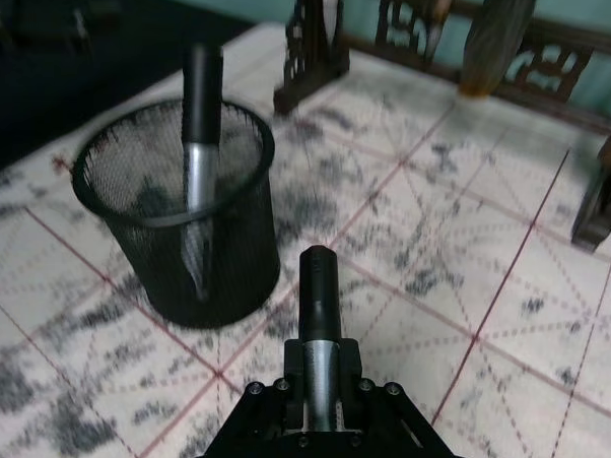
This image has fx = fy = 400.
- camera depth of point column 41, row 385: 7.7 in
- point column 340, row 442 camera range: 4.3 in
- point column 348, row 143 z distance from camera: 11.7 in
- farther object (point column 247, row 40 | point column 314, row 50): point column 247, row 40
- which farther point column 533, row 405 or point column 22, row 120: point column 22, row 120
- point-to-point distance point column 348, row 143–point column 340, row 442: 8.9 in
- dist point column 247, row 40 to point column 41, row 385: 13.1 in
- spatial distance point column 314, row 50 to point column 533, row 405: 11.6 in
